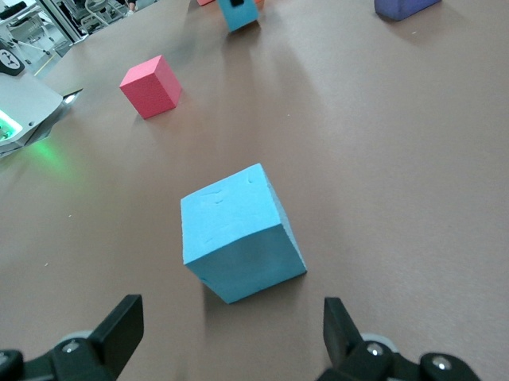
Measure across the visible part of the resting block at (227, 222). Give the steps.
Real size ≈ 8.1 cm
Edge pixels: (211, 185), (257, 291)
Apparent size = √((257 − 211)² + (291 − 185)²) = 116 px
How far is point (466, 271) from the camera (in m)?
0.179
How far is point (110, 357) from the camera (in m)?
0.117
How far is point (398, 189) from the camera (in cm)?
23.1
